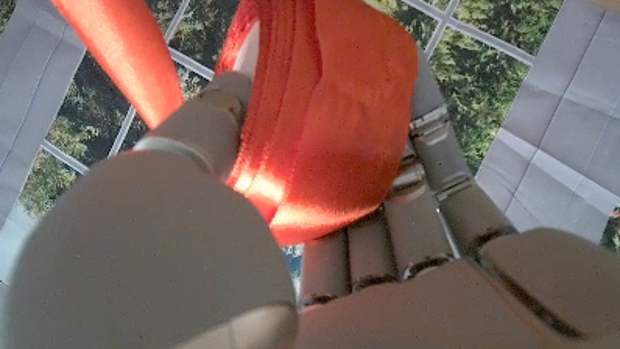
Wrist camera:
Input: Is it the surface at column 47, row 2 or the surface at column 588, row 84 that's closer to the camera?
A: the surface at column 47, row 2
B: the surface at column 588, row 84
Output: B: the surface at column 588, row 84
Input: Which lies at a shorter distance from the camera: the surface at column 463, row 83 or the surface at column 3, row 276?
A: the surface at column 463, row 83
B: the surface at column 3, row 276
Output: A: the surface at column 463, row 83
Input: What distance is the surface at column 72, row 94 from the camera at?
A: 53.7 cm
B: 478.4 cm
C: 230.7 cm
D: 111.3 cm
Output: A: 53.7 cm
